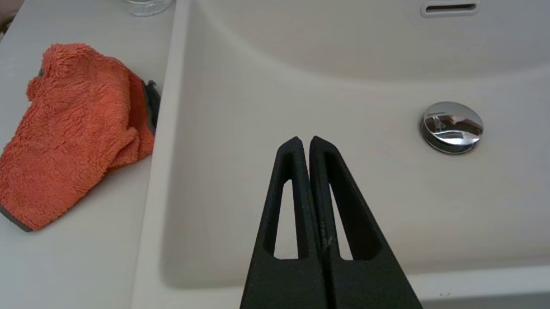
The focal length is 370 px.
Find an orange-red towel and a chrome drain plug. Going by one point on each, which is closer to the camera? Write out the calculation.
Orange-red towel: pixel (69, 129), depth ≈ 29.4 cm
Chrome drain plug: pixel (451, 126), depth ≈ 41.8 cm
Compare the depths: 29.4 < 41.8
Closer: orange-red towel
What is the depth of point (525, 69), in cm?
46.1
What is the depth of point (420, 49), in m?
0.45
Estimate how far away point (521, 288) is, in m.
0.20
